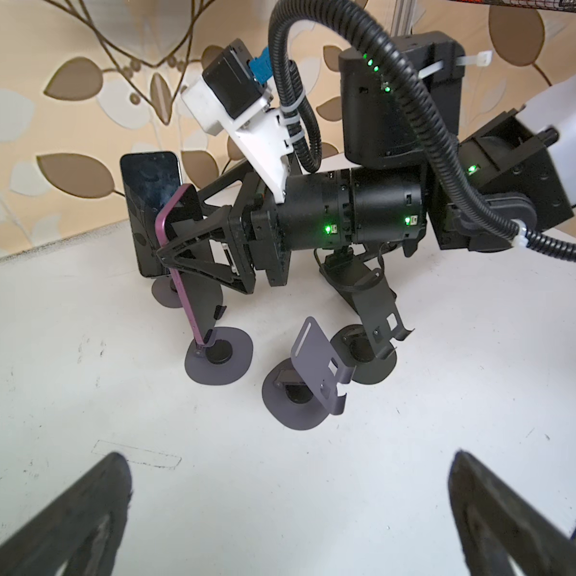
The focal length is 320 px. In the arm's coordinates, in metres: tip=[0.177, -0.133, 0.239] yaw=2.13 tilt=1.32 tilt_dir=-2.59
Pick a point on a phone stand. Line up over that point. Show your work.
Phone stand: pixel (219, 358)
Where the gripper would land: below the image
Error right in the image ~ -0.076 m
Error up in the image ~ 0.206 m
Image right, in the arm's axes = (cos(yaw), sin(yaw)) = (cos(2.13), sin(2.13)) = (-0.531, 0.848)
Image up, in the arm's axes = (-sin(yaw), cos(yaw)) = (-0.848, -0.531)
Move = error right * image right + error up * image up = -0.076 * (-0.531, 0.848) + 0.206 * (-0.848, -0.531) = (-0.134, -0.174) m
Goal = tip + move = (0.177, -0.133) + (-0.134, -0.174) = (0.043, -0.307) m
Distance to move = sqrt((-0.134)**2 + (-0.174)**2) = 0.220 m
Already lined up (within 0.02 m)? 0.220 >= 0.02, so no
